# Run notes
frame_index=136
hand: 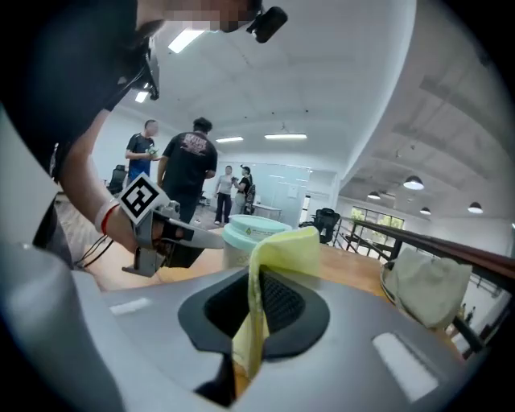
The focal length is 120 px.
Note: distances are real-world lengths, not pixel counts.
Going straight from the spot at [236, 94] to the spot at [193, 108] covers 1.92 metres.
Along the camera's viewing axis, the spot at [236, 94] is 2.84 metres out.
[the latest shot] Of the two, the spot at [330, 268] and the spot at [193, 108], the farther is the spot at [193, 108].
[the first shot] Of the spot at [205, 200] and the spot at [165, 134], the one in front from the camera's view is the spot at [165, 134].
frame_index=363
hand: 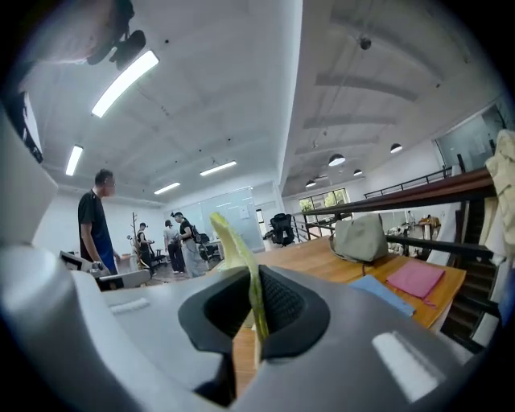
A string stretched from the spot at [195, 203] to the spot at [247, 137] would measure 3.39 metres.
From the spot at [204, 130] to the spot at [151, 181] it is 3.50 metres.
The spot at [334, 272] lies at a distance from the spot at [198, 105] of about 3.58 metres.
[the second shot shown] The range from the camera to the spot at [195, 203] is 4.90 metres.
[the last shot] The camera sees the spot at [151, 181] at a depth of 4.32 metres.
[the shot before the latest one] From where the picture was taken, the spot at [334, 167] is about 3.61 metres away.
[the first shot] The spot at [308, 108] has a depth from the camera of 2.74 metres.
